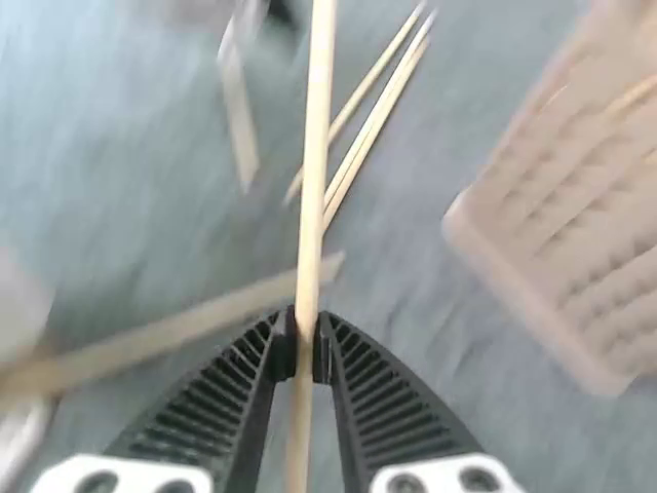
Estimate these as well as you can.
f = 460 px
Q: How far is it from the spot at pixel (185, 42) over to the spot at pixel (491, 66), in inches?
A: 8.7 inches
Q: Depth of the spot at pixel (179, 193) from the viewer, in inches?
A: 11.1 inches
Q: Please report the distance between the lens and the spot at pixel (153, 193). Report lengths in inches.
A: 11.0 inches
Q: If I'm looking through this camera, how far away is the spot at pixel (491, 66), in inches?
A: 13.8 inches
Q: Find the difference in distance from the camera, the spot at pixel (166, 64) versus the spot at pixel (369, 471). Report lengths in inches.
A: 9.0 inches
Q: The spot at pixel (185, 42) nearer to the lens than the spot at pixel (621, 238)? Reply YES or NO.
A: NO
